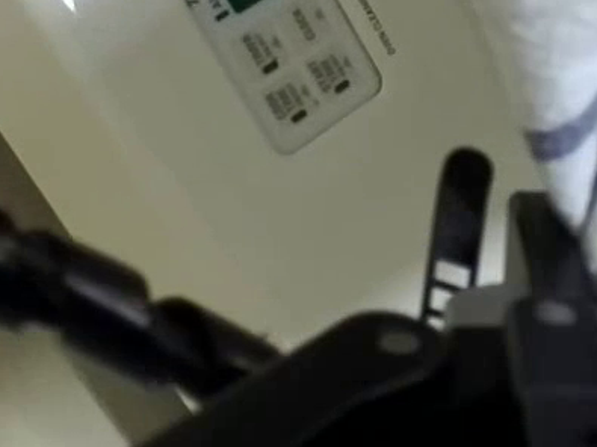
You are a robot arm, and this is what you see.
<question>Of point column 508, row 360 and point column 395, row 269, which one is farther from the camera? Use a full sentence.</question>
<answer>Given point column 395, row 269 and point column 508, row 360, the farther one from the lens is point column 395, row 269.</answer>
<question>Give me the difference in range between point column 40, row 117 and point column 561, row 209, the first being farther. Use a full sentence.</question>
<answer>Depth-wise, point column 40, row 117 exceeds point column 561, row 209 by 0.232 metres.</answer>
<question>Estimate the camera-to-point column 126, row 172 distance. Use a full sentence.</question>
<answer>Point column 126, row 172 appears at a camera distance of 0.377 metres.</answer>
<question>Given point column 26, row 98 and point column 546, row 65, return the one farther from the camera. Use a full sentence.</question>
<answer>As for point column 26, row 98 and point column 546, row 65, the farther away is point column 26, row 98.</answer>
